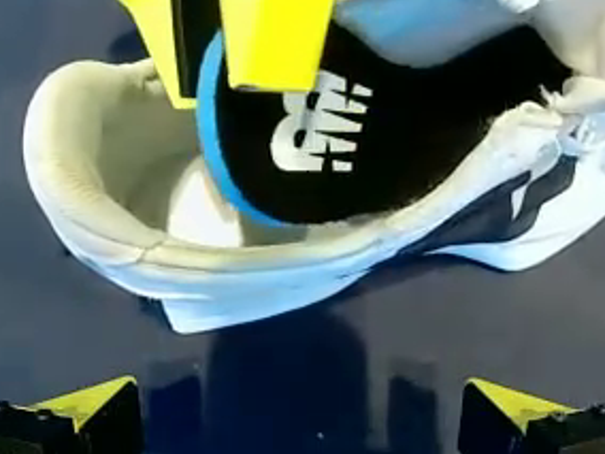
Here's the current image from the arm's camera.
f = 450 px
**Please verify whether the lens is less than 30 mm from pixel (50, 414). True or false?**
False.

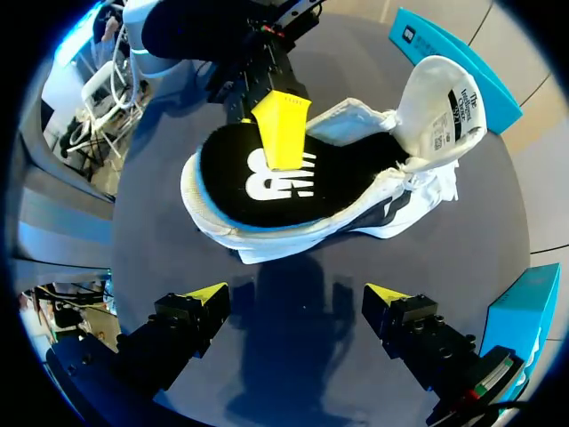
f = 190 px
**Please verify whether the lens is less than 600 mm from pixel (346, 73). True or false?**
True.

